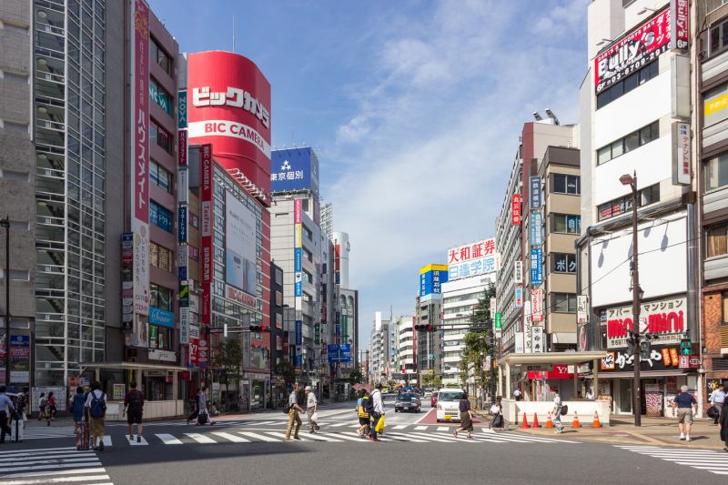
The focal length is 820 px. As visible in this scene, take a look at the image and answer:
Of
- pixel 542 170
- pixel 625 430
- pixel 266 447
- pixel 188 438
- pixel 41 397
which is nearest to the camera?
pixel 266 447

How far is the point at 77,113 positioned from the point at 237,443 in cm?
3385

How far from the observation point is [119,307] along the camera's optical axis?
182 feet

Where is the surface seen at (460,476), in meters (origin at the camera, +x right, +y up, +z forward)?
(1.81, -4.41, 15.42)

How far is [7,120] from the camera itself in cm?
4684

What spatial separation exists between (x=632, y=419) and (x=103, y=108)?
38451 millimetres

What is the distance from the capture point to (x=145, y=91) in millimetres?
60844

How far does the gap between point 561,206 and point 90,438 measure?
45.0 m

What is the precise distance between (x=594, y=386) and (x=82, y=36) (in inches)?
1494

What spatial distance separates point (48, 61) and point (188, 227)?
912 inches

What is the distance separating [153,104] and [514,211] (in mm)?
35247

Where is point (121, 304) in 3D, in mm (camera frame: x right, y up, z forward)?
(-16512, -4213, 55688)

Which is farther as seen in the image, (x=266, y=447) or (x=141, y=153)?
(x=141, y=153)

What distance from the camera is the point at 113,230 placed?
55.4 meters

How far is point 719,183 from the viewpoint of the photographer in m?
40.6

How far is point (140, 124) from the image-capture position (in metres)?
59.7

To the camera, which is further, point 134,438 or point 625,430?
point 625,430

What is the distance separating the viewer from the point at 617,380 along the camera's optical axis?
165ft

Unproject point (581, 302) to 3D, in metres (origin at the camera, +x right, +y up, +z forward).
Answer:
(14.39, -3.98, 54.22)

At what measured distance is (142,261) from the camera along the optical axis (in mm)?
57656

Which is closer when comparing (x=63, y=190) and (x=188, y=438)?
(x=188, y=438)

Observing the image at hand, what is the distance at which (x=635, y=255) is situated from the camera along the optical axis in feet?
111

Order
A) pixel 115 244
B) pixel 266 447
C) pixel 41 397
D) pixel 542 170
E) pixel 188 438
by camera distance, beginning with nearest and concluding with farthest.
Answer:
pixel 266 447 < pixel 188 438 < pixel 41 397 < pixel 115 244 < pixel 542 170
